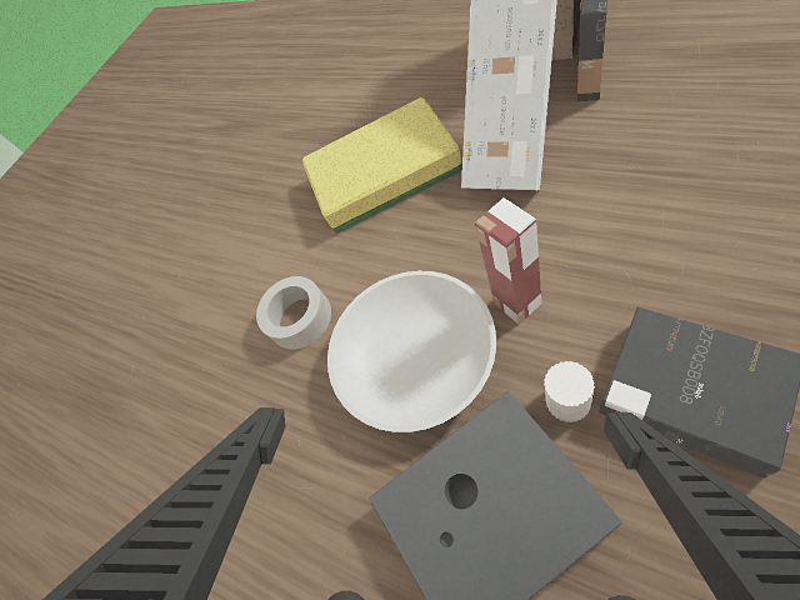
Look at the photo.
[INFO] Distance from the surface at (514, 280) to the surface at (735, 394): 11.4 cm
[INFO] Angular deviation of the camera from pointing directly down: 34°
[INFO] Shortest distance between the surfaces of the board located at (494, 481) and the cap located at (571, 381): 1.2 cm
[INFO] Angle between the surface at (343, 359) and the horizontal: 50°
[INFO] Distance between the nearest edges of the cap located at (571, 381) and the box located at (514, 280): 4.2 cm
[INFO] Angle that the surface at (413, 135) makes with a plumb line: 90°
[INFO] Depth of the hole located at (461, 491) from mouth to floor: 1.6 cm
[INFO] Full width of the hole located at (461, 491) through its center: 1.7 cm
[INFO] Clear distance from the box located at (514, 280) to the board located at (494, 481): 4.8 cm
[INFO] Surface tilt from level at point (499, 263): 90°
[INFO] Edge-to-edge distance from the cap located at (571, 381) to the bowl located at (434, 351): 2.9 cm
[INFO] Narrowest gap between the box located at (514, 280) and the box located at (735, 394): 5.1 cm
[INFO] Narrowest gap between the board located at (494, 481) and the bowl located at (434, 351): 0.6 cm
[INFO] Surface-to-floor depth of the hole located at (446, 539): 0.4 cm
